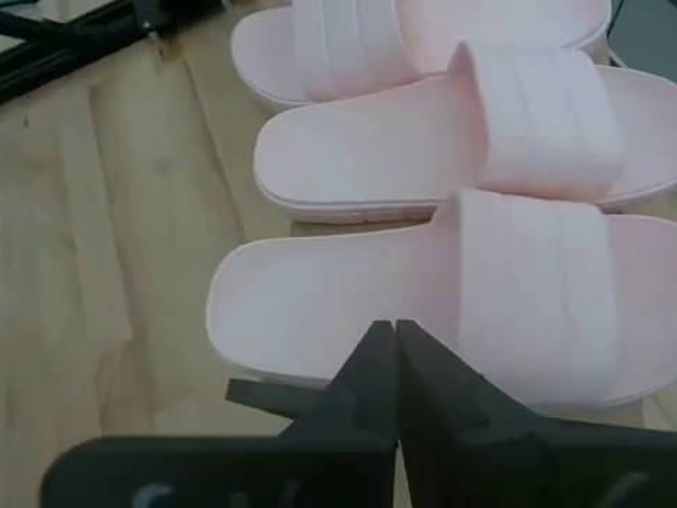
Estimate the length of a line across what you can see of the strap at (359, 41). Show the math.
Physical span ≈ 6.7 cm
Edges: (297, 53), (401, 34)
Span in the image = √((401 − 297)² + (53 − 34)²) = 106 px
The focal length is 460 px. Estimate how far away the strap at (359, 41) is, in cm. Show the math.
Depth = focal length × physical span ÷ span in the image = 460 × 6.7 ÷ 106 = 29.1 cm
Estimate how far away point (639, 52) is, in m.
1.476
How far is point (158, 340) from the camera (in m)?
0.443
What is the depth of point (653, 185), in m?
0.233
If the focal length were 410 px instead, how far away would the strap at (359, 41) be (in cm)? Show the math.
Depth = focal length × physical span ÷ span in the image = 410 × 6.7 ÷ 106 = 25.9 cm
